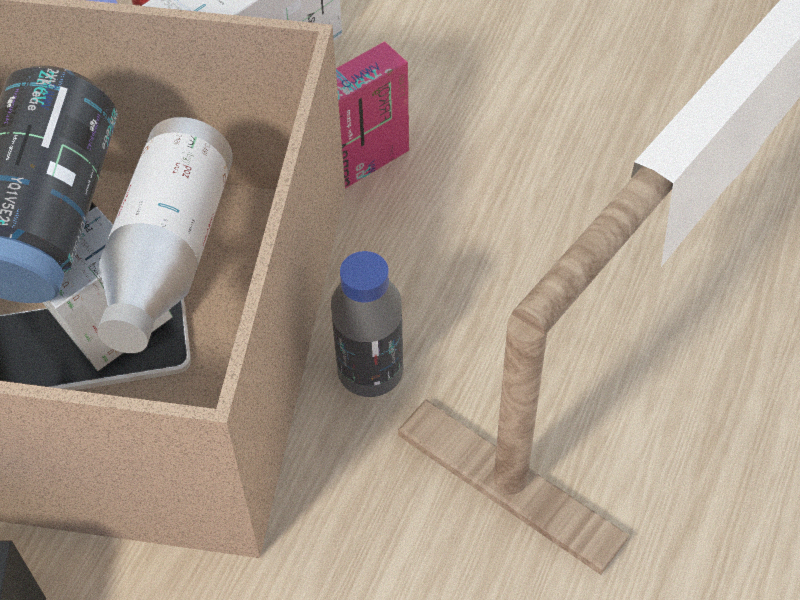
* **the point at 510,482 observed depth:** 829 mm
* **the box at 373,111 observed depth:** 961 mm
* **the point at 141,197 observed depth:** 815 mm
* **the bottle at 161,229 observed depth:** 798 mm
* **the point at 210,580 observed depth:** 825 mm
* **the point at 491,4 observed depth:** 1118 mm
